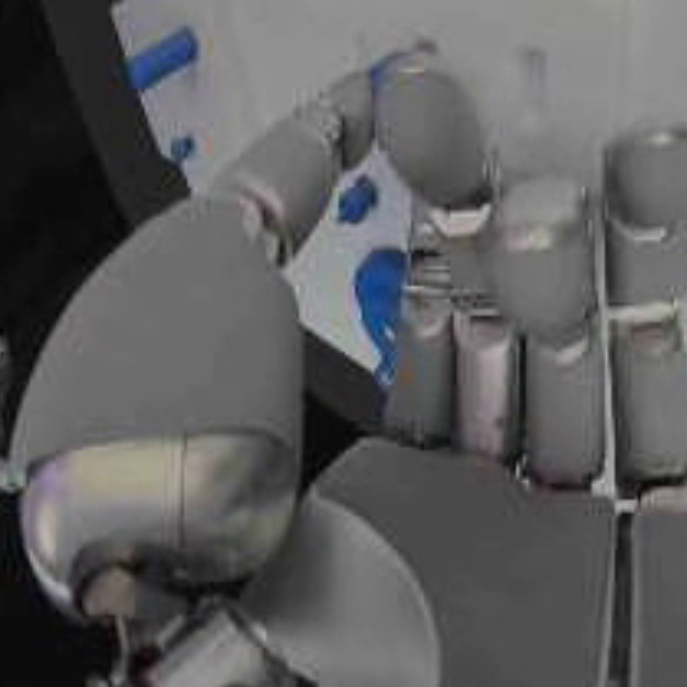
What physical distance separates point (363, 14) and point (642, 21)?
90 mm

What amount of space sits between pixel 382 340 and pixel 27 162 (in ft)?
3.10

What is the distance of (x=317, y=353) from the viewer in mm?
388

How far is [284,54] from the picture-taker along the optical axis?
0.18m

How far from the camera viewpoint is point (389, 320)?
0.21 meters

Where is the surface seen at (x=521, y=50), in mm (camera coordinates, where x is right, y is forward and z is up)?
(48, 103, 61)

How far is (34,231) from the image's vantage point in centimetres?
91.8

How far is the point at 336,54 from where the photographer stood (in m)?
0.15

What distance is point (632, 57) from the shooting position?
0.296 feet

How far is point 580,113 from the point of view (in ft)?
0.34

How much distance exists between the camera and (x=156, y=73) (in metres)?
0.19

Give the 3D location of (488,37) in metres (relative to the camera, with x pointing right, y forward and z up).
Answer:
(0.040, 0.106, 0.066)

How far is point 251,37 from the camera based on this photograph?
0.605ft

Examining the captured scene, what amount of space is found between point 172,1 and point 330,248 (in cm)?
13.9

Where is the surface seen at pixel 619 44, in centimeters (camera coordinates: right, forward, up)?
(6.8, 8.4, 5.5)
